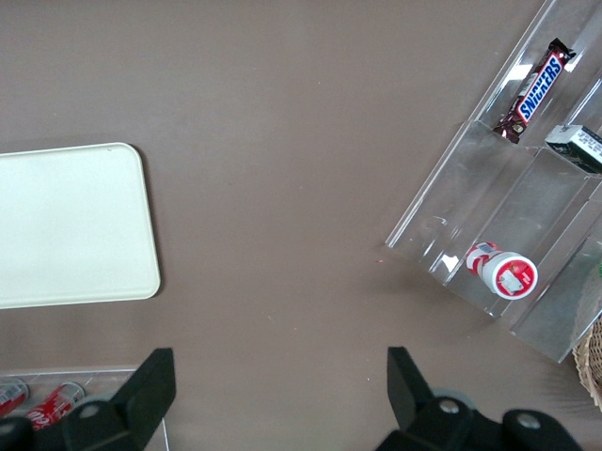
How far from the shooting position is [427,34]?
21.46 inches

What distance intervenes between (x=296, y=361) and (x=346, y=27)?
1.769ft

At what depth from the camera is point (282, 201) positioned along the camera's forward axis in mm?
599

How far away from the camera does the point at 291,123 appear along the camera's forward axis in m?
0.576

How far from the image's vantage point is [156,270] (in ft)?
2.051

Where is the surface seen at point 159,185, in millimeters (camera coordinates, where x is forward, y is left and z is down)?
(605, 239, -60)

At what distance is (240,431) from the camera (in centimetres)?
67.4

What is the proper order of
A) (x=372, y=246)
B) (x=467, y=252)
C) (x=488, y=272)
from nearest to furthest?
1. (x=488, y=272)
2. (x=467, y=252)
3. (x=372, y=246)

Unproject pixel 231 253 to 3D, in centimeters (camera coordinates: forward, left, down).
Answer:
(61.7, 12.4, 5.0)

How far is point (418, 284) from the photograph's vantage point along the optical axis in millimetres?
609

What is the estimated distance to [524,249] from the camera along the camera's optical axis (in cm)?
58.7

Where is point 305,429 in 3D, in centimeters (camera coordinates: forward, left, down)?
(66.4, 0.3, 36.8)

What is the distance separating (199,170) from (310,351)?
1.167 ft

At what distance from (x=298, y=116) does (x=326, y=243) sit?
0.206m

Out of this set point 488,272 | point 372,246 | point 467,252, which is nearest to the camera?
point 488,272

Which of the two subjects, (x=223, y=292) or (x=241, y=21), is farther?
(x=223, y=292)

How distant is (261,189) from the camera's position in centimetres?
59.7

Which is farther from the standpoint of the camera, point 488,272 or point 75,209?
point 75,209

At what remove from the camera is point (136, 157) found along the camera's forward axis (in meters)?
0.595

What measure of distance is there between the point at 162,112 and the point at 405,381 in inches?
22.90

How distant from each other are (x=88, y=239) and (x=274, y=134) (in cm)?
35.5

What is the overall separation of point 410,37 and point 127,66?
429 millimetres

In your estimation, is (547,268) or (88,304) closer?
(547,268)
